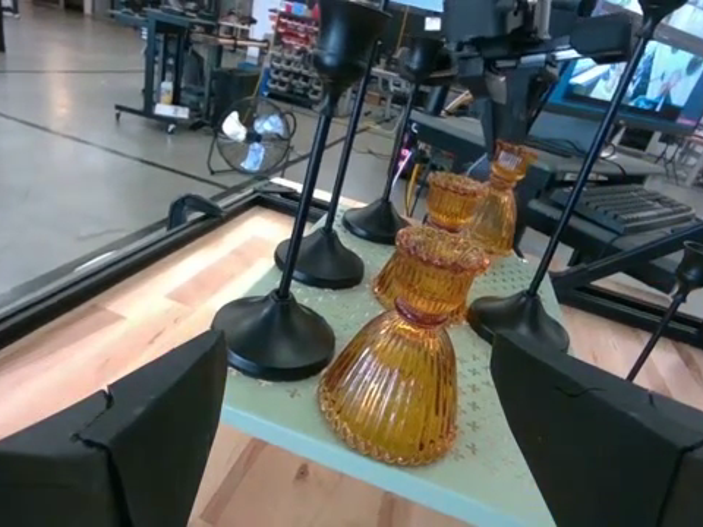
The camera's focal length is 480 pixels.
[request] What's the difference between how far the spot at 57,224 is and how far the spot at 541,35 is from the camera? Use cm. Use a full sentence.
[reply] Depth-wise, the spot at 57,224 exceeds the spot at 541,35 by 159.2 cm.
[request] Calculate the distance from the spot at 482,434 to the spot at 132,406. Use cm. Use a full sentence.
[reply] Between the spot at 482,434 and the spot at 132,406, the distance is 20.4 cm.
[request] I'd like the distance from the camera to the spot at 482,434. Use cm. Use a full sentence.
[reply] The spot at 482,434 sits 23.5 cm from the camera.
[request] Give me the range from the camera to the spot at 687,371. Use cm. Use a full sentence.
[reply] The distance from the camera to the spot at 687,371 comes out to 62.5 cm.
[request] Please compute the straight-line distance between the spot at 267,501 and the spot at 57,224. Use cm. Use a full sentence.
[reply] The Euclidean distance from the spot at 267,501 to the spot at 57,224 measures 209.5 cm.
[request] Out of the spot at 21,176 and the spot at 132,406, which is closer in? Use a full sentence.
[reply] Of the spot at 21,176 and the spot at 132,406, the lower depth value goes to the spot at 132,406.
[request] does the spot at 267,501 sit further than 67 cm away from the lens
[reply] No
